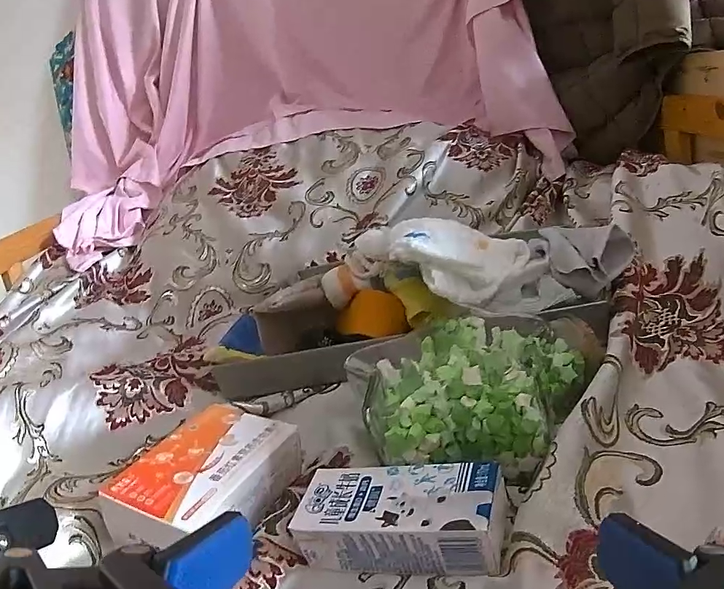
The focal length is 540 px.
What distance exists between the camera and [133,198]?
96.5 centimetres

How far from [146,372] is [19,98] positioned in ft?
4.09

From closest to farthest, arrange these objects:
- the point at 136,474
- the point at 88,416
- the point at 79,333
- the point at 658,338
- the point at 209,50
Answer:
the point at 136,474, the point at 658,338, the point at 88,416, the point at 79,333, the point at 209,50

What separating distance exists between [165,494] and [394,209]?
0.51 meters

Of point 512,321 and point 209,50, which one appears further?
point 209,50

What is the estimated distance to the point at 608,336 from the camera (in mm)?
342

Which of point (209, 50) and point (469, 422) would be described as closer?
point (469, 422)

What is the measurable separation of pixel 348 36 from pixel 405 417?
982 mm

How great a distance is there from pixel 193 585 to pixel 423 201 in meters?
0.66

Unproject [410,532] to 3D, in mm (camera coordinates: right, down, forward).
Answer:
(21, 110, 234)

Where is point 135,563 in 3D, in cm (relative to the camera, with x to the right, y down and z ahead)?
(-4.0, 4.4, 7.8)

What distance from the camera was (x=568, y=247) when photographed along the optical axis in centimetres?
37.3

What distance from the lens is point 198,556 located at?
95 millimetres

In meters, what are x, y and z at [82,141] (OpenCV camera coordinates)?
(-0.680, -0.391, 1.153)

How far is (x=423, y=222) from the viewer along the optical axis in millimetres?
401

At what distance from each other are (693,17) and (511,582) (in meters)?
0.80

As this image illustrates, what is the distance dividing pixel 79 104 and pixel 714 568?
1.41 metres

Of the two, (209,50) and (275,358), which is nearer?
(275,358)

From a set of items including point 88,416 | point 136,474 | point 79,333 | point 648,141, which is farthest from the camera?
point 648,141

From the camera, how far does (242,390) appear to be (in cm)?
45.7

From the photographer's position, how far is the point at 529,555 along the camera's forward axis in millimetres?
221

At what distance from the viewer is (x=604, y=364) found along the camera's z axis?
307 mm

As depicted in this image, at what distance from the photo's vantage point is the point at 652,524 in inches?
8.55
